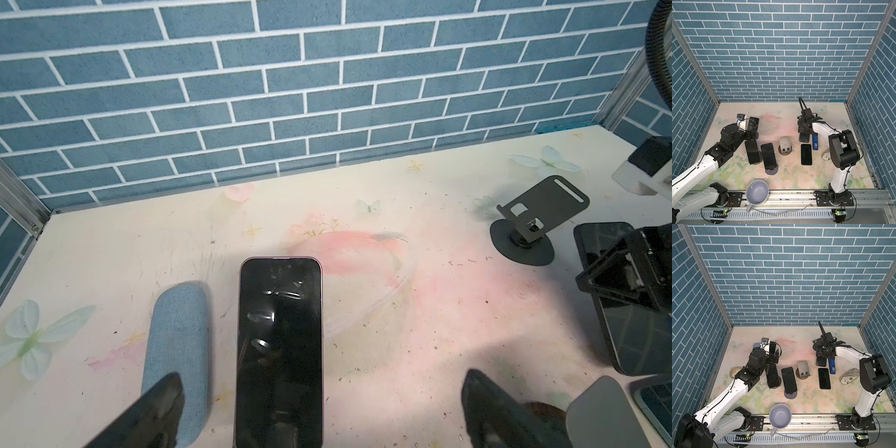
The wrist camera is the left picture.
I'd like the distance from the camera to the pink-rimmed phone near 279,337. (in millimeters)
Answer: Around 233 mm
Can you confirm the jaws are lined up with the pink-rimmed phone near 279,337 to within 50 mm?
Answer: No
